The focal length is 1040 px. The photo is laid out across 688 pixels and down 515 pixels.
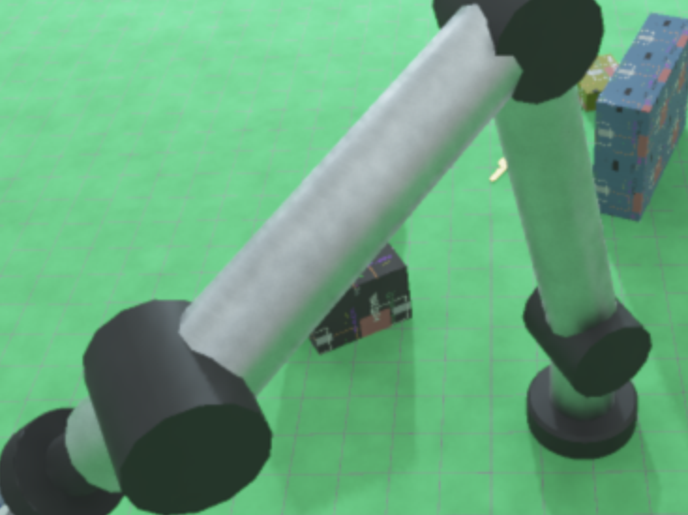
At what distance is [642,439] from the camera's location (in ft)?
3.269

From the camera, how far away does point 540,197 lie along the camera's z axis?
0.785 metres

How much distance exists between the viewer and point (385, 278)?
1108 millimetres

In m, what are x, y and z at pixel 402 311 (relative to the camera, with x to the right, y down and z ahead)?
(0.065, 0.060, 1.149)

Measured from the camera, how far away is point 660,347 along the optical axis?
108.3 cm

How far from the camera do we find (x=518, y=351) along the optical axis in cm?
110.5

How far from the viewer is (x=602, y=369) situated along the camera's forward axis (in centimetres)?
91.1

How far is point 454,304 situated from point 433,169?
54.1 centimetres

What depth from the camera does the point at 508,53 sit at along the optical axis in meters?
0.664

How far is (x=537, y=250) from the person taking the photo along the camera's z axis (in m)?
0.838

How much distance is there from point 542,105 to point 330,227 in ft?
0.666

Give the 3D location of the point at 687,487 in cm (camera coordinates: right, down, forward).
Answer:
(32.1, 21.6, 94.8)

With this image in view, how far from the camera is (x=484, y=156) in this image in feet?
4.507

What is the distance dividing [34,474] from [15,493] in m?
0.015

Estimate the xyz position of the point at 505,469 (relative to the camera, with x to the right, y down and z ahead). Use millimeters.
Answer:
(156, 204, 992)
